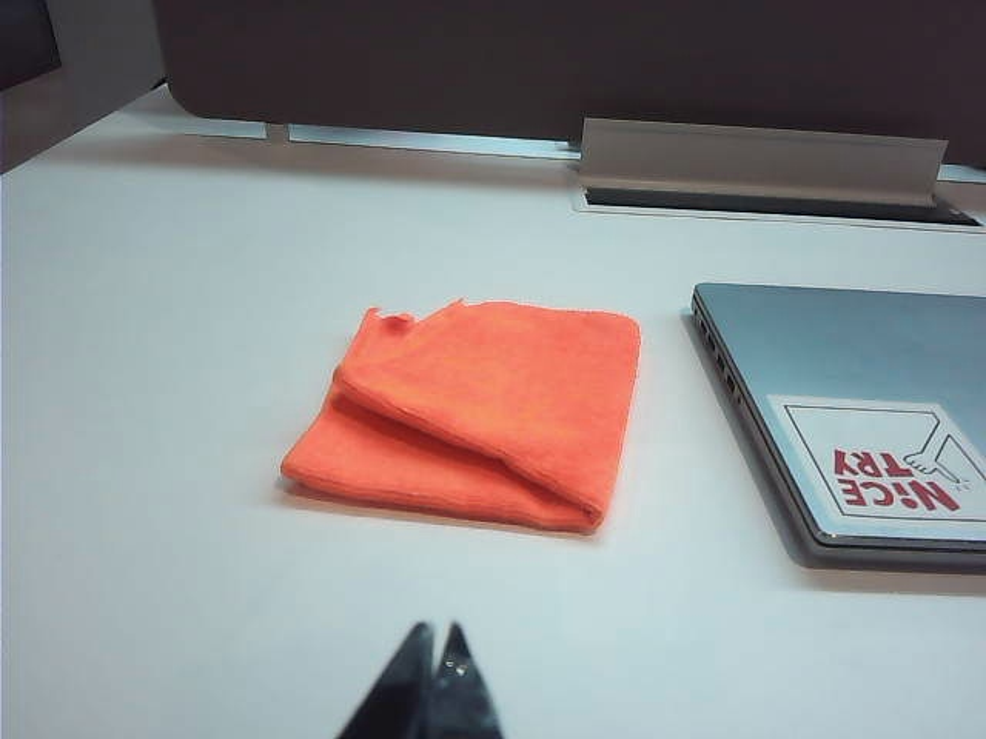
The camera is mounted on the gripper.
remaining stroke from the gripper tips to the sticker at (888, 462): 19.9cm
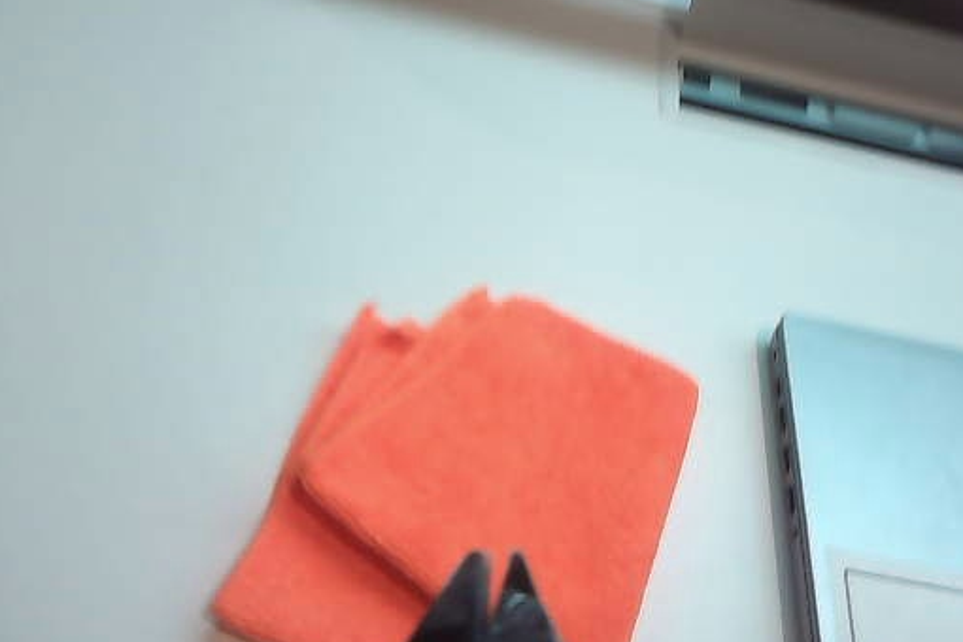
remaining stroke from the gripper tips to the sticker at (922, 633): 16.4cm
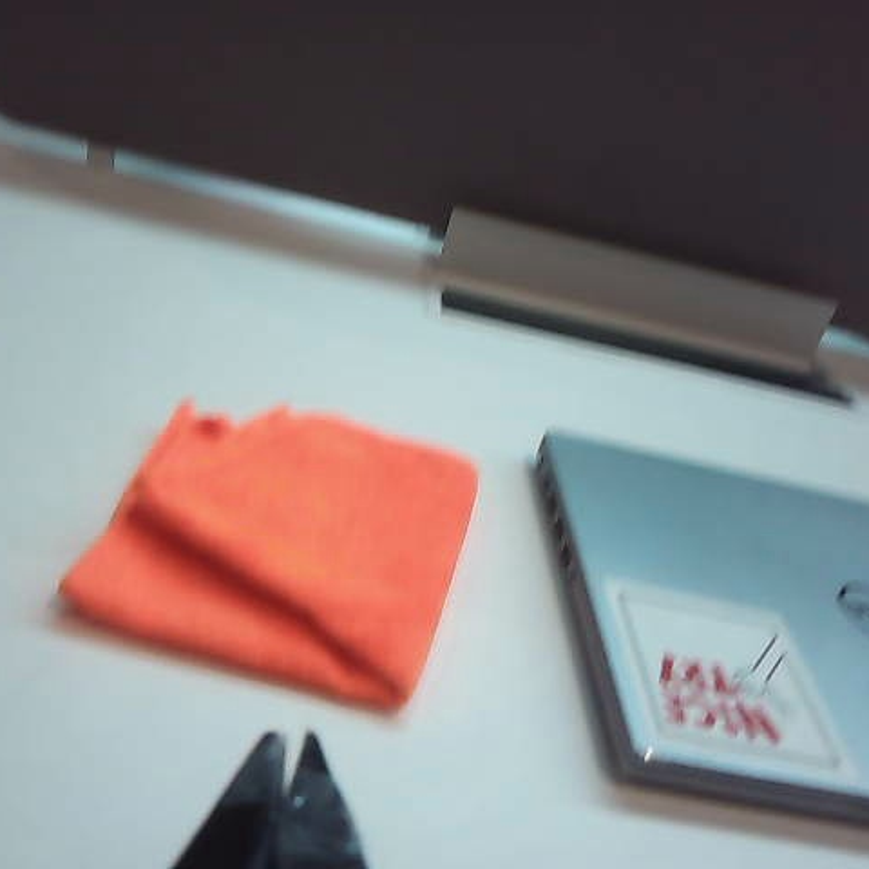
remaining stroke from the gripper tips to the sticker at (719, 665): 20.3cm
